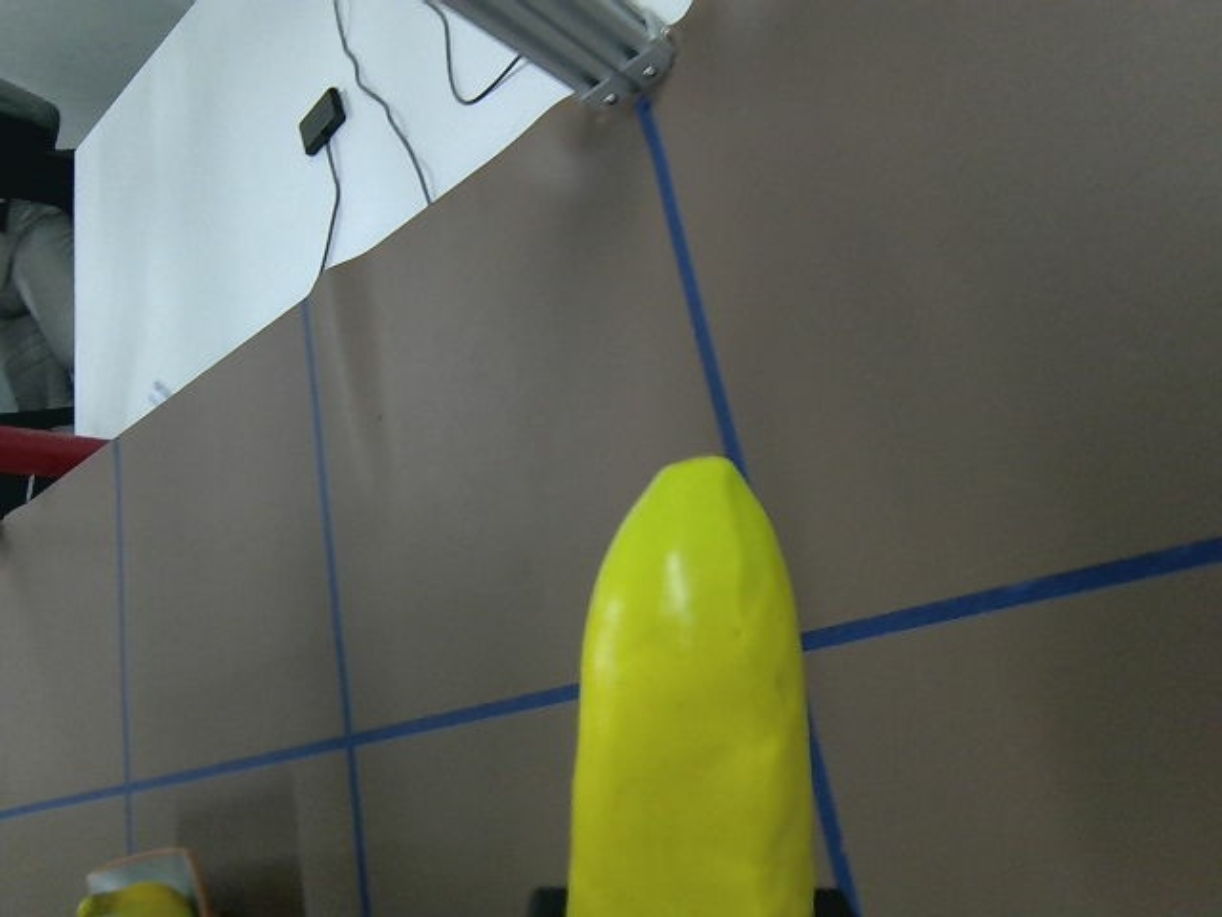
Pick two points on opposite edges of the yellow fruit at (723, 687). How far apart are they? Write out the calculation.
Physical size ≈ 3.5 cm
Edge pixels: (581, 687), (802, 687)
Size in the image = 802 − 581 = 221 px
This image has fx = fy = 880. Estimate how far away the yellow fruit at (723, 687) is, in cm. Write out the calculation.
Distance = focal length × physical size ÷ size in the image = 880 × 3.5 ÷ 221 = 13.9 cm
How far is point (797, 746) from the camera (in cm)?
13.3
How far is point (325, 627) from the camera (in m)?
0.74
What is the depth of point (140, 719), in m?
0.93
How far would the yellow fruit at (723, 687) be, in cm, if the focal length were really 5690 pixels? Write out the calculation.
Distance = focal length × physical size ÷ size in the image = 5690 × 3.5 ÷ 221 = 90.1 cm
